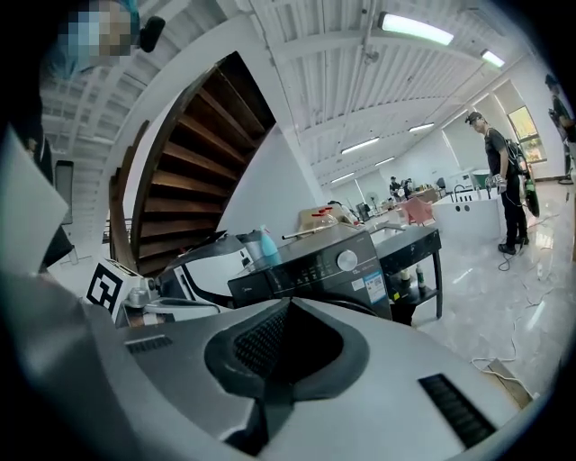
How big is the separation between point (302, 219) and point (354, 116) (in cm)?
249.7

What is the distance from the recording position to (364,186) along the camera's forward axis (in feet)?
17.404

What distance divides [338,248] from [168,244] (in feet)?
6.544

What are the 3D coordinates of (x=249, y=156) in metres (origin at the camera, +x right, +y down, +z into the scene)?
(-0.591, -1.124, 1.834)

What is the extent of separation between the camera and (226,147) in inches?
55.24

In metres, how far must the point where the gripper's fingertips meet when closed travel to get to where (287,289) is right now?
0.389

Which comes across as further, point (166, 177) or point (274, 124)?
point (274, 124)

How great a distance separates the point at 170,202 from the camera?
1.203m

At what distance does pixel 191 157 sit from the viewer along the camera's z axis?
43.00 inches

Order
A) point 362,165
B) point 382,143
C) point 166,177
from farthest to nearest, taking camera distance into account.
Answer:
point 362,165 → point 382,143 → point 166,177

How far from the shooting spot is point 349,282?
42.0 centimetres

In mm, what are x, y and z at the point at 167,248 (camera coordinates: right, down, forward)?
(-1557, 210, 1396)

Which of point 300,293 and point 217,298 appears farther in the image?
point 217,298

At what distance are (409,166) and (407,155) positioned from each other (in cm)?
53.1

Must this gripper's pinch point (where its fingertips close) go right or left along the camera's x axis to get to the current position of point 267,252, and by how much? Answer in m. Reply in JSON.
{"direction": "left", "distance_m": 0.126}

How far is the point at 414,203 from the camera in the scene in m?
2.266

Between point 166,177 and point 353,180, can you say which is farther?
point 353,180

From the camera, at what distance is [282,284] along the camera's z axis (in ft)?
1.535

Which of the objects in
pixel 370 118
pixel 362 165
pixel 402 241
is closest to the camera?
pixel 402 241

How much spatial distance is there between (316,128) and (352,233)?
2.735 meters

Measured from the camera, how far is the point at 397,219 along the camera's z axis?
3778 millimetres

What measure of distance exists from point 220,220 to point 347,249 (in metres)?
2.070

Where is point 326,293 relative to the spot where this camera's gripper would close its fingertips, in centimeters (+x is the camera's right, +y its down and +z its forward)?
(13.3, 16.1, 32.9)

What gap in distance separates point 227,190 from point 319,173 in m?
3.868

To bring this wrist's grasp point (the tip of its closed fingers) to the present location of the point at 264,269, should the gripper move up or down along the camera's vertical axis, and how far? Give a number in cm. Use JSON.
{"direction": "down", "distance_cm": 8.8}

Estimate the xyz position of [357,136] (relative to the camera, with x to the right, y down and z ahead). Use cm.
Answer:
(189.3, -264.6, 309.6)

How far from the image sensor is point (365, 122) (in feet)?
8.085
